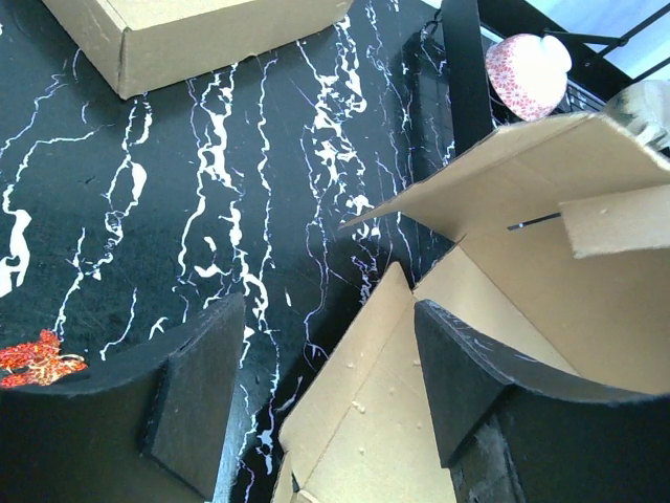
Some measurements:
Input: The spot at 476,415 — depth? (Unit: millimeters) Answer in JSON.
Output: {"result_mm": 87}
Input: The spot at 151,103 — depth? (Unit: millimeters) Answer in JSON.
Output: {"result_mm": 298}
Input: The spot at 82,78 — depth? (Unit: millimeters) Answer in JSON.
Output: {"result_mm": 278}
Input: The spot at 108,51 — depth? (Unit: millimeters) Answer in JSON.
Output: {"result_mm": 259}
